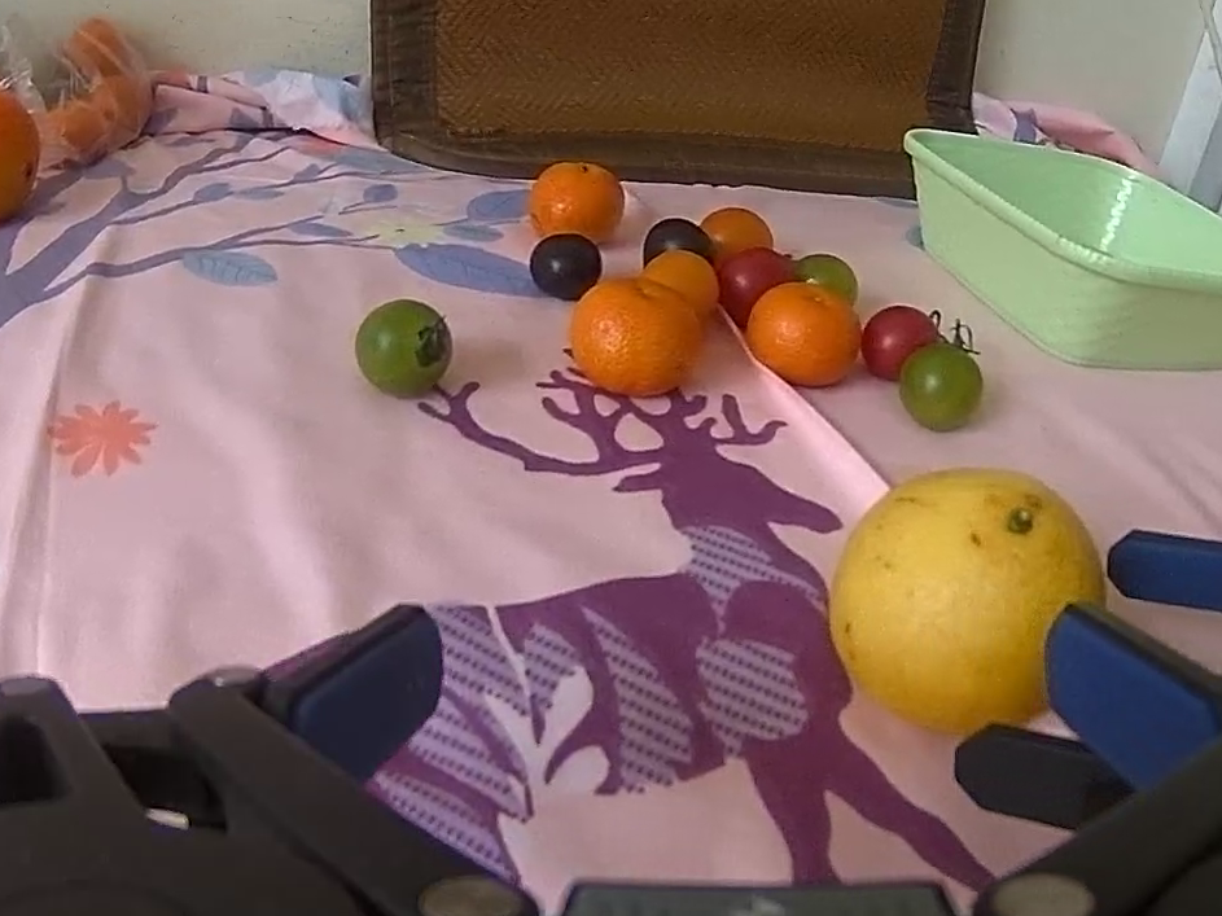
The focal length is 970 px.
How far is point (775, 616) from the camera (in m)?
0.231
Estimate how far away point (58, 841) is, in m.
0.055
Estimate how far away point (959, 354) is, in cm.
31.7
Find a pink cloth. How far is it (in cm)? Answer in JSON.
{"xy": [87, 442], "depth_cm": 21.9}
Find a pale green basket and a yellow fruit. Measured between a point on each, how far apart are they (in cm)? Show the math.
Pale green basket: pixel (1117, 274), depth ≈ 34.9 cm
Yellow fruit: pixel (951, 583), depth ≈ 19.3 cm
Difference in the image plane ≈ 12.9 cm
Depth difference = 34.9 − 19.3 = 15.6 cm
Distance = √(difference in the image plane² + depth difference²) = √(12.9² + 15.6²) = 20.2 cm
